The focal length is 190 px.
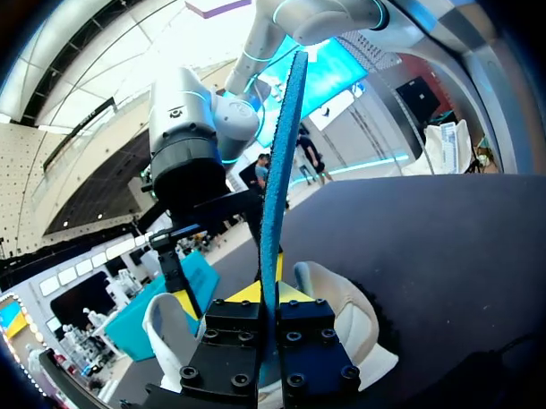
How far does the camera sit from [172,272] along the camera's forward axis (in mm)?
166

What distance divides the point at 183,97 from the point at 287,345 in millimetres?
281

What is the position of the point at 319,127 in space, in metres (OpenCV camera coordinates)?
(1.152, -1.926, 4.368)

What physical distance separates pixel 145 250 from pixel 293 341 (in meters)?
7.690

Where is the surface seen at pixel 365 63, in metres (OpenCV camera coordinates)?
(0.864, -1.323, 1.238)

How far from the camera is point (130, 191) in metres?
5.769

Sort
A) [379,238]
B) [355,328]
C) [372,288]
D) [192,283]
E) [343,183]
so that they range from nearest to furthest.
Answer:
1. [355,328]
2. [372,288]
3. [379,238]
4. [192,283]
5. [343,183]

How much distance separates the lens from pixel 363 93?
7.879ft

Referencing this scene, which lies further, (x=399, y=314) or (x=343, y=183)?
(x=343, y=183)

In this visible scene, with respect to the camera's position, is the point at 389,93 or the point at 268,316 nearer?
the point at 268,316

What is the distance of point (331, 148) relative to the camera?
15.088 feet

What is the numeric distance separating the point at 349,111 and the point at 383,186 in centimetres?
349.0

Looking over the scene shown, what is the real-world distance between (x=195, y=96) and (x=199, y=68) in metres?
5.731

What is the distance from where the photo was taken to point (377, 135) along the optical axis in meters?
2.984

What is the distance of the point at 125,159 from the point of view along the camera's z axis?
4858 mm

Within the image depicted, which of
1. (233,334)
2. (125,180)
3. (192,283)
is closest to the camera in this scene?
(233,334)

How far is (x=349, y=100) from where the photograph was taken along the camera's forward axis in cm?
298.0

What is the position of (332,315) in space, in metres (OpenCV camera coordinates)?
(0.026, 0.049, 0.070)

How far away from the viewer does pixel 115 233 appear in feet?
17.243

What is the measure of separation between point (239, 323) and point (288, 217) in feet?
2.584

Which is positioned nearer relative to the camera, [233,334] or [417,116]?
[233,334]

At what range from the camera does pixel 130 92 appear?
367.7 centimetres

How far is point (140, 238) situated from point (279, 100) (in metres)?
7.171
